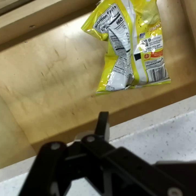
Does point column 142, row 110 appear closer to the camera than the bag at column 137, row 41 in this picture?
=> no
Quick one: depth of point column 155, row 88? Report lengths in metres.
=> approx. 0.35 m
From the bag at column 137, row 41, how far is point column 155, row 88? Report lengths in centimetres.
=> approx. 11 cm
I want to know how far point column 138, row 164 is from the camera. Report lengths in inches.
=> approx. 3 in
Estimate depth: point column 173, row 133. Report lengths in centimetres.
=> approx. 20 cm
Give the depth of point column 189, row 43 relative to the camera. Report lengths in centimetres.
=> approx. 32 cm
